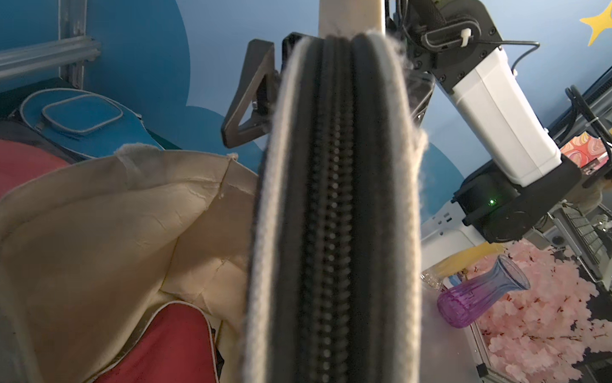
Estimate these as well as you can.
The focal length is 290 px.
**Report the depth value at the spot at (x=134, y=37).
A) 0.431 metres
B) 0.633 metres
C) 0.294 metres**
B

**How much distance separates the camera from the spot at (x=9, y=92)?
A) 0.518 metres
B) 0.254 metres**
A

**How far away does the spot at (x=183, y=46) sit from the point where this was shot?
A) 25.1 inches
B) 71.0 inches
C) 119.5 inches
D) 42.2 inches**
A

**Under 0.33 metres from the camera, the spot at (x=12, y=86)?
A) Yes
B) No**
B

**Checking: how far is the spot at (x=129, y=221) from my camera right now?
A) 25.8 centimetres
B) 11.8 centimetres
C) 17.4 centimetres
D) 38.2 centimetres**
A

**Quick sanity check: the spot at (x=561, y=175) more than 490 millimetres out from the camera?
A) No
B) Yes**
A

